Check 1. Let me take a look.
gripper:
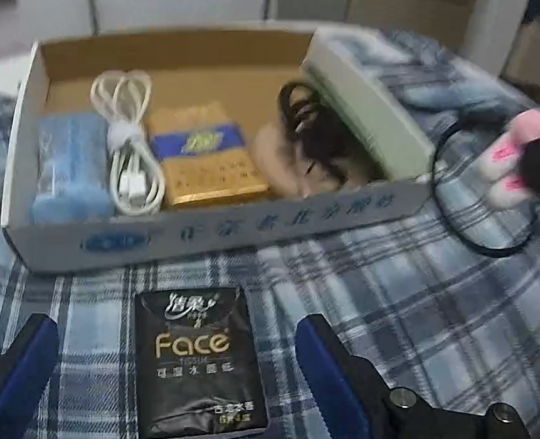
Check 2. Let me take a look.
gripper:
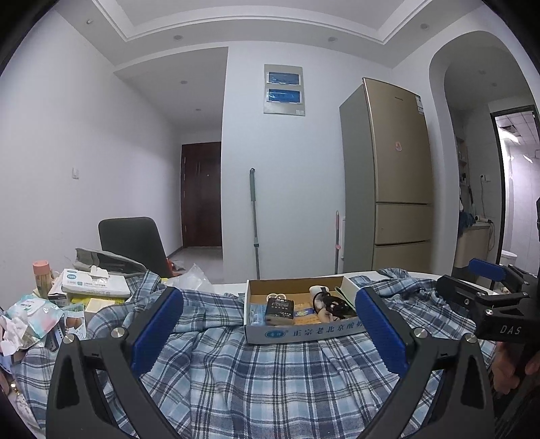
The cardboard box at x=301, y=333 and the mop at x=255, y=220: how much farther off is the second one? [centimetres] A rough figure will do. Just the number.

120

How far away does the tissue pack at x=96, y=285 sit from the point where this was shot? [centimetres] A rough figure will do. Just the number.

31

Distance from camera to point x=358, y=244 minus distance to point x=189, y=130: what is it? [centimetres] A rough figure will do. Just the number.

-244

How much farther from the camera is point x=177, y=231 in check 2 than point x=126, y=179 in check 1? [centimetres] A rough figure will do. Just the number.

358

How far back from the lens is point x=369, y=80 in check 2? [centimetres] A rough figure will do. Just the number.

96

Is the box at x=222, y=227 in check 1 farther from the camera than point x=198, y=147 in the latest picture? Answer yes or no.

No.

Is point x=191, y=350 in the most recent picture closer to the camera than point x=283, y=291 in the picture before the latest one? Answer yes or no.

No.

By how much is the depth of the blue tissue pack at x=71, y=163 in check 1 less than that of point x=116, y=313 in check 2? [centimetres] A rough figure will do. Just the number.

8

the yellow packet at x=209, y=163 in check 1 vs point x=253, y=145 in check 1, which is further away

point x=253, y=145 in check 1

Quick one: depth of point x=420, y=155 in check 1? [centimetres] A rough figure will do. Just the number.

24

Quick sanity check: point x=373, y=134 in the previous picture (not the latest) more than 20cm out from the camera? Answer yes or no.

Yes.

